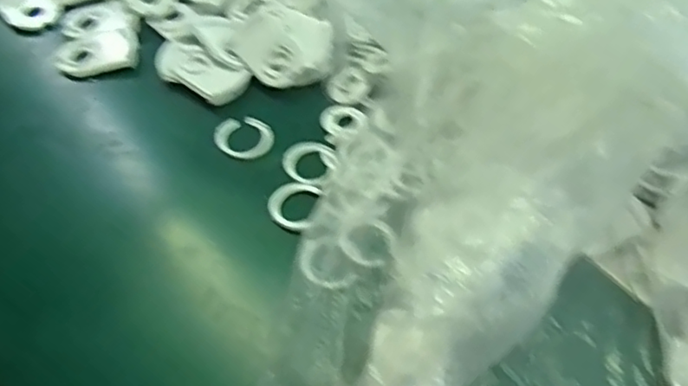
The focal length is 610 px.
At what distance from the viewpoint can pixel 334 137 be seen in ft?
2.026

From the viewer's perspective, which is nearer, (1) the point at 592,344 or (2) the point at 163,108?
(1) the point at 592,344

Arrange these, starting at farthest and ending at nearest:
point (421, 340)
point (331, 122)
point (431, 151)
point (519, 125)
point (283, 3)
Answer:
point (283, 3) > point (331, 122) > point (431, 151) > point (519, 125) > point (421, 340)

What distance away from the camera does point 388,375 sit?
0.443 meters

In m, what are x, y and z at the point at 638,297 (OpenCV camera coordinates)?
(0.253, 0.090, 0.521)

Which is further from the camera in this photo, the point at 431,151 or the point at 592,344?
the point at 431,151

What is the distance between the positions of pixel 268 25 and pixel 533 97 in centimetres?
30.2

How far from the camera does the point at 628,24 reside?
455 millimetres

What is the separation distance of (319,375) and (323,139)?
0.246 meters

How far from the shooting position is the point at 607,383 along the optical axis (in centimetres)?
46.5

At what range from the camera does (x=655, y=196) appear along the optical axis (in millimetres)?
561

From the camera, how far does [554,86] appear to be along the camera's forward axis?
483 mm

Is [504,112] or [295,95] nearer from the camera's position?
[504,112]

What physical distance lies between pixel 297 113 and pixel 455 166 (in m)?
0.199

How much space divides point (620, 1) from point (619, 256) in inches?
8.75

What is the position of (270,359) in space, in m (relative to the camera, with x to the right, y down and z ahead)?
(-0.055, 0.126, 0.458)

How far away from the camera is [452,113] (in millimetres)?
531

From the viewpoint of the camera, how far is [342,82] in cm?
66.5

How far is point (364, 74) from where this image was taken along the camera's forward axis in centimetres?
65.4

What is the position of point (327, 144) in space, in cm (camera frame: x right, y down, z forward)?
(-1.7, -4.8, 60.5)

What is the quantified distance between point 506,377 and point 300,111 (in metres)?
0.338

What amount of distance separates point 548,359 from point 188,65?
46.3 cm

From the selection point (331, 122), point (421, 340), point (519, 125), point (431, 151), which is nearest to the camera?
point (421, 340)
